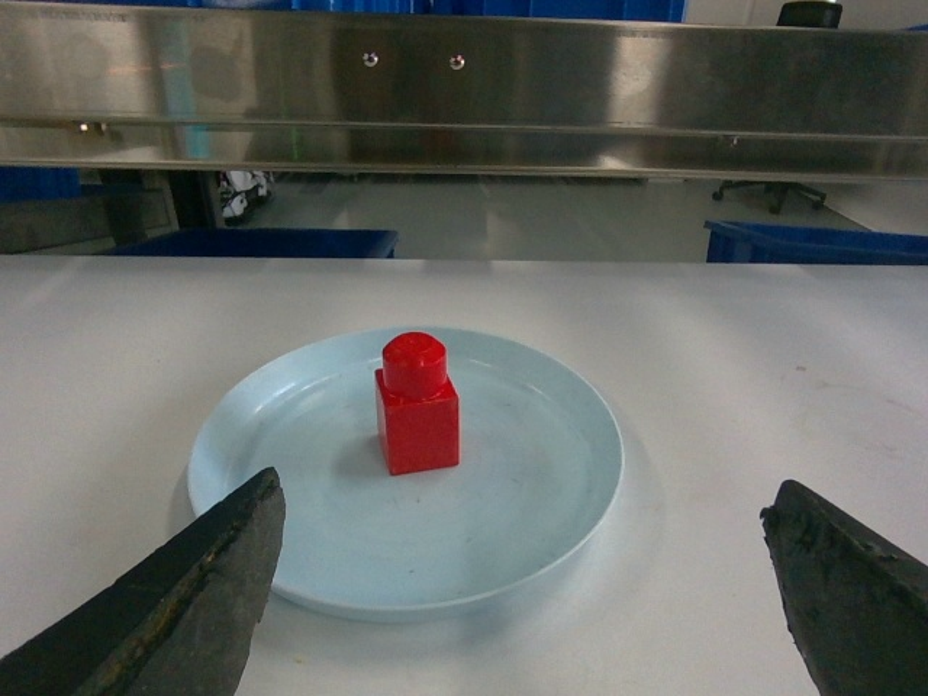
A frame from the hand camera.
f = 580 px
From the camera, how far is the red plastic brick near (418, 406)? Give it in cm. ~24.1 cm
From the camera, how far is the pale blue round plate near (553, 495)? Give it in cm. ~25.3 cm
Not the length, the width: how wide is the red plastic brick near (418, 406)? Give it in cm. ~3.4 cm
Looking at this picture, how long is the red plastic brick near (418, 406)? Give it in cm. ~6.3 cm
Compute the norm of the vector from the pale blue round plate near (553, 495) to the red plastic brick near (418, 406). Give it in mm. ~71 mm
